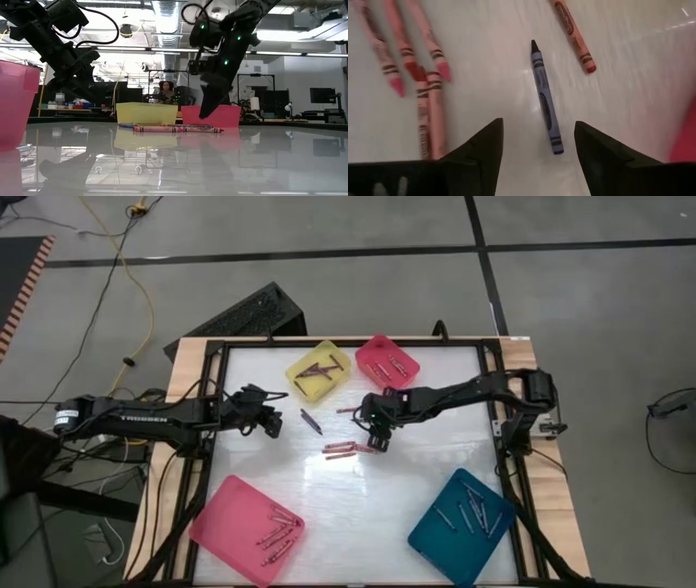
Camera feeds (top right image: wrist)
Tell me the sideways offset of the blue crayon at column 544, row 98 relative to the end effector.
Maybe 0.8 centimeters to the right.
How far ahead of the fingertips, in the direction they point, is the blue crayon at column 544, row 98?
Roughly 5.0 centimeters.
